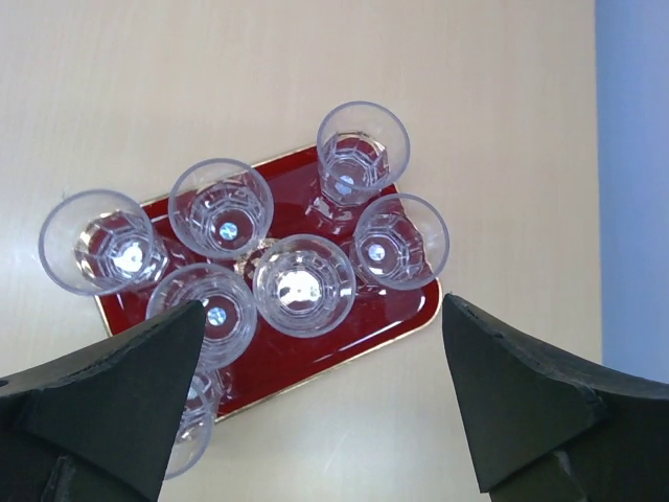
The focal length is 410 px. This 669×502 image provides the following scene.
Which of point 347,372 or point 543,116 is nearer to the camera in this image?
point 347,372

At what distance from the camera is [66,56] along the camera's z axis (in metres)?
0.33

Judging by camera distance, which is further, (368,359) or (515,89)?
(515,89)

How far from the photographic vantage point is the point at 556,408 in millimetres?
72

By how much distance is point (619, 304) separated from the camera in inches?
15.14

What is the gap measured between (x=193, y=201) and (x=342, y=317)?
5.04 inches

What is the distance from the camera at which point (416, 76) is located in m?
0.38

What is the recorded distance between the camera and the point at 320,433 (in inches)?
12.35

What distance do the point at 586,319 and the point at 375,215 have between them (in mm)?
225

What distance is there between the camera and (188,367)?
13.2cm

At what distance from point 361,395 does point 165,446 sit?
227 mm

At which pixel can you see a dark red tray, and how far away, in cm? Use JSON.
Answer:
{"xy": [313, 359], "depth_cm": 31.8}

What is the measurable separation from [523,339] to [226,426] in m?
0.26

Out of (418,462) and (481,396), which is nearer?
(481,396)

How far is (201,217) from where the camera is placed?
302 millimetres

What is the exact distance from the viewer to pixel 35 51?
32.2cm

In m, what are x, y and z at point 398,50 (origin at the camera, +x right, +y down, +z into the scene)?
(0.057, -0.187, 0.378)

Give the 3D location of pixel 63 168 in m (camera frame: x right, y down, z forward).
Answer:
(-0.208, -0.065, 0.312)
